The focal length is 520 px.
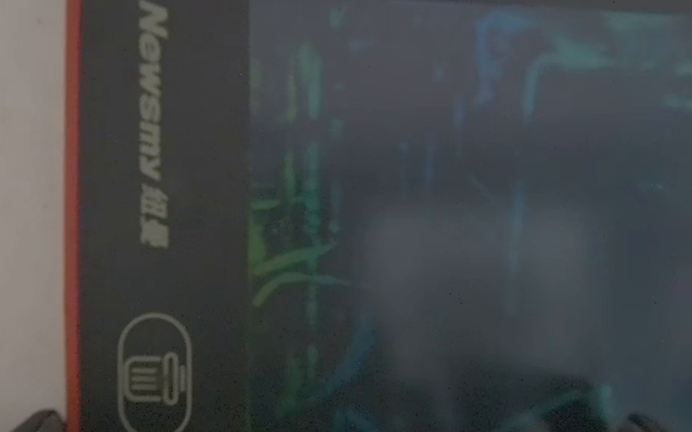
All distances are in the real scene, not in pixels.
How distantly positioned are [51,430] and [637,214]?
112 millimetres

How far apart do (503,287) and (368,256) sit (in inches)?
1.04

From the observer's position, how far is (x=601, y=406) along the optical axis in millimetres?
107

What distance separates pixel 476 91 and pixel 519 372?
0.050 m

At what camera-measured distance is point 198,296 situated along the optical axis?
0.090 metres

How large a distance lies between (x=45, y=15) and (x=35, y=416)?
0.066 m

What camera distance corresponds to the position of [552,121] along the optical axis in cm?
9.9

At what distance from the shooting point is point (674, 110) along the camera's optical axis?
10.3cm

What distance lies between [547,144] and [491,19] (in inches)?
0.93

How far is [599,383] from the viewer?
0.106 meters

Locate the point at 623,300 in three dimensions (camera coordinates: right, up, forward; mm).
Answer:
(52, -15, 105)

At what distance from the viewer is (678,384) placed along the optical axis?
109 mm

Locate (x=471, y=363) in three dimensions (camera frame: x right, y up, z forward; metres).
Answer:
(0.023, -0.026, 0.101)

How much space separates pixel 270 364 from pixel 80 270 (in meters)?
0.037

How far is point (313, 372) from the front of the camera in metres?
0.095

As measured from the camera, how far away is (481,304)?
10.0cm

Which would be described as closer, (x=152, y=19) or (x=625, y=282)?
(x=152, y=19)

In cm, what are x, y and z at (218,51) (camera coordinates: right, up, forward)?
(-2.2, 2.6, 8.6)

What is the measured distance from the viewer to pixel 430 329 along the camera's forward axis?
0.325ft
